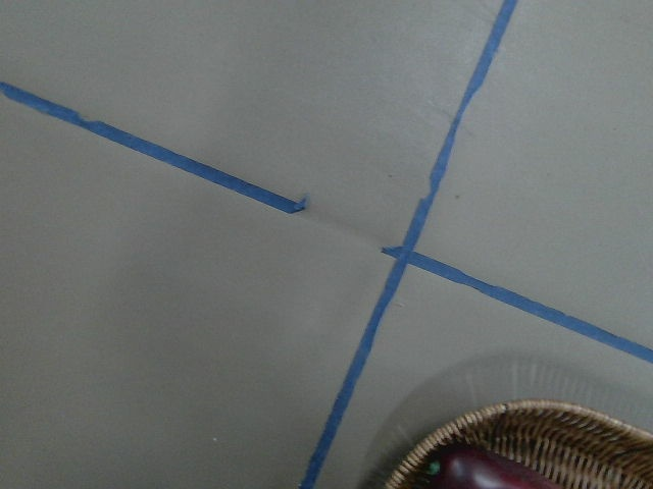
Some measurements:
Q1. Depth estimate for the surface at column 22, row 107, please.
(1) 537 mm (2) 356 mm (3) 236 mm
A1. (2) 356 mm

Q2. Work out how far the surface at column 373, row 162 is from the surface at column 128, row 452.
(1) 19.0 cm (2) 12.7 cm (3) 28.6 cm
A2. (3) 28.6 cm

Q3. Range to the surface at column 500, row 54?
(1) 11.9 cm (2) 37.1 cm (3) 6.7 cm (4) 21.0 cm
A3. (2) 37.1 cm

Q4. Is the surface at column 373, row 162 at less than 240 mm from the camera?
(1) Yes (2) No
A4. (2) No

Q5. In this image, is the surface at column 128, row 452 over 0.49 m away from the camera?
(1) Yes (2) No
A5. (2) No

